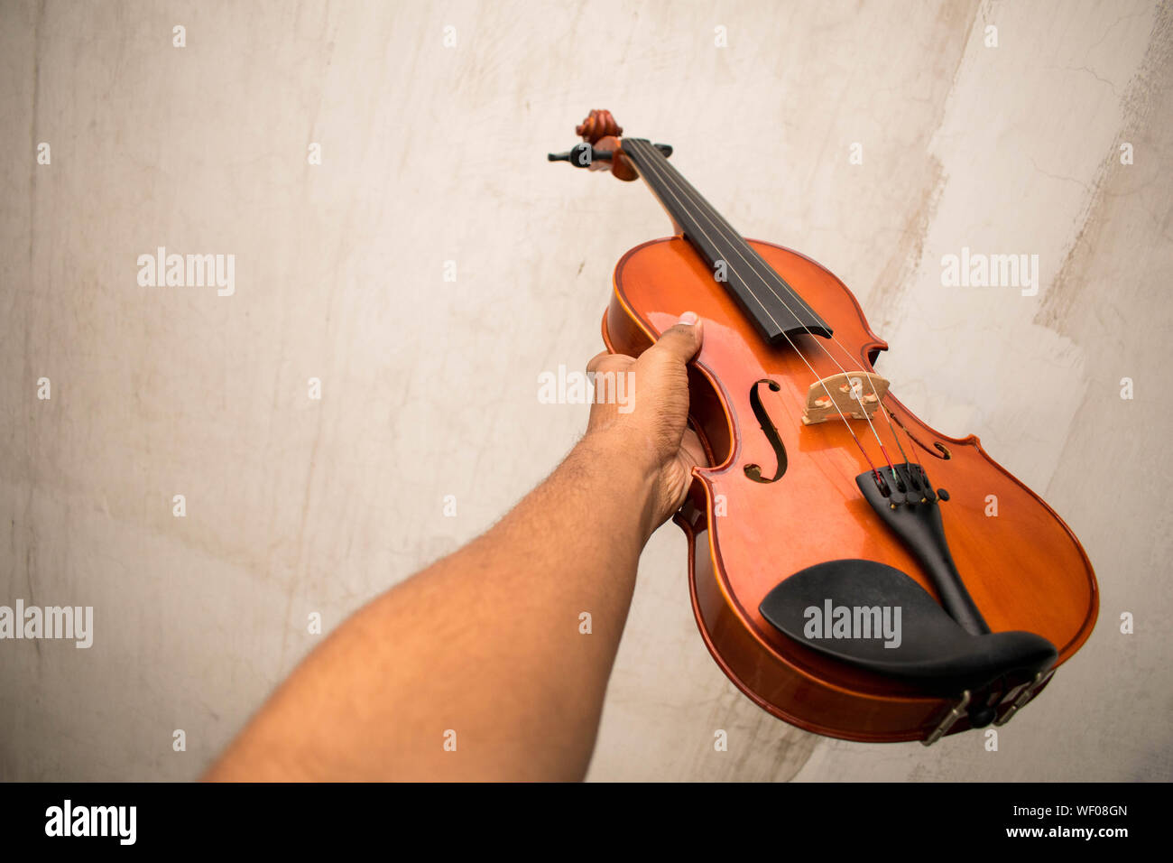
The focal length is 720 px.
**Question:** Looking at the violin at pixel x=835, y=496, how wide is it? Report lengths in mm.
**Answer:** 179

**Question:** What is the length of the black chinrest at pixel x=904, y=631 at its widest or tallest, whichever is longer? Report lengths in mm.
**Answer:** 145

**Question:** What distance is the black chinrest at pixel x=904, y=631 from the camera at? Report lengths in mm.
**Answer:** 367

